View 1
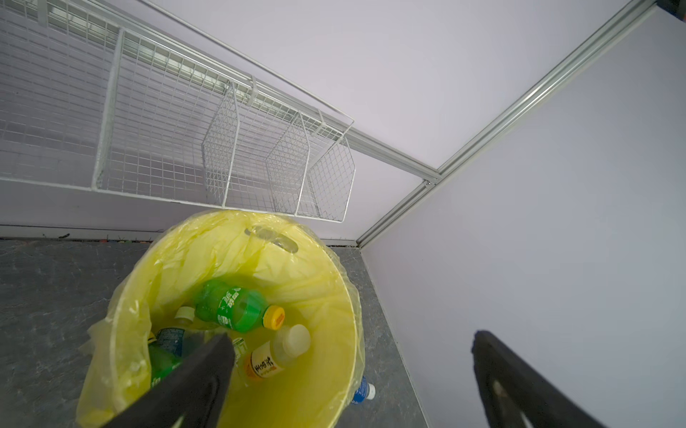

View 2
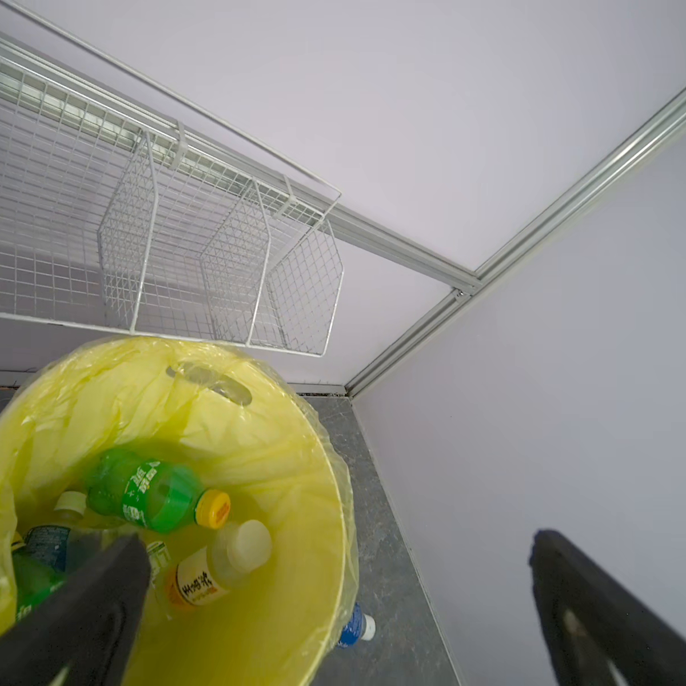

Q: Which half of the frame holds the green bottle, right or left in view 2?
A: Left.
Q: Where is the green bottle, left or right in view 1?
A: Left.
